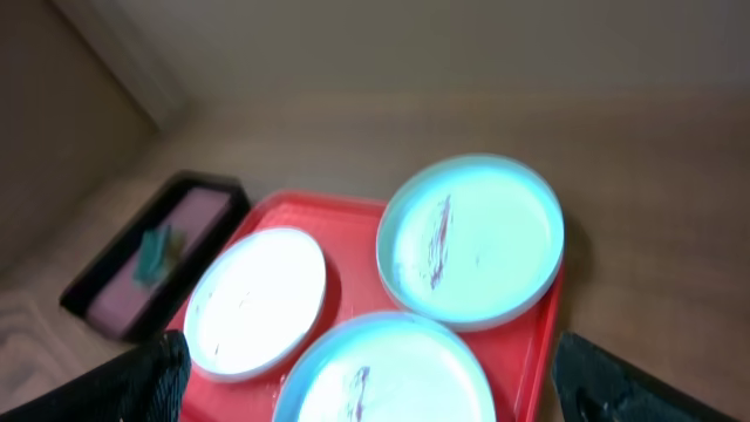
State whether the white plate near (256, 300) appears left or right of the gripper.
left
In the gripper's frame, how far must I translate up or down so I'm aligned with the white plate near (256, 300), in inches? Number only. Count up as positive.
-8.5
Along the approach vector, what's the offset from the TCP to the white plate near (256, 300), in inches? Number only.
11.6
